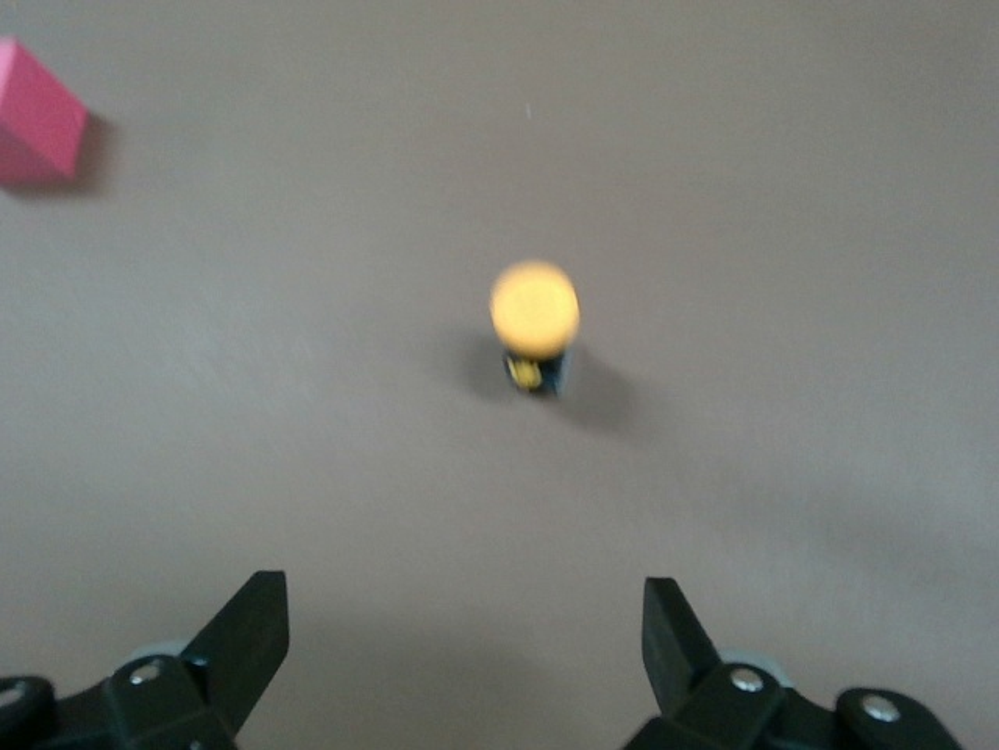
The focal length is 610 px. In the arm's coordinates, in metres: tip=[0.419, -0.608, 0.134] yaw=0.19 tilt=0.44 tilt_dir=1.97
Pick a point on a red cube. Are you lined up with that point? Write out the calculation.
Red cube: pixel (42, 117)
Where the gripper would land: (514, 603)
Offset right in the image ≈ -0.295 m
Offset up in the image ≈ 0.299 m
Image right, in the arm's axes = (cos(yaw), sin(yaw)) = (cos(0.19), sin(0.19)) = (0.982, 0.189)
Image up, in the arm's axes = (-sin(yaw), cos(yaw)) = (-0.189, 0.982)
Move = offset right * image right + offset up * image up = -0.295 * (0.982, 0.189) + 0.299 * (-0.189, 0.982) = (-0.346, 0.238) m
Goal = tip + move = (0.419, -0.608) + (-0.346, 0.238) = (0.073, -0.370) m
Distance to move = sqrt((-0.346)^2 + 0.238^2) = 0.420 m
Lined up (within 0.02 m)? 0.420 >= 0.02, so no
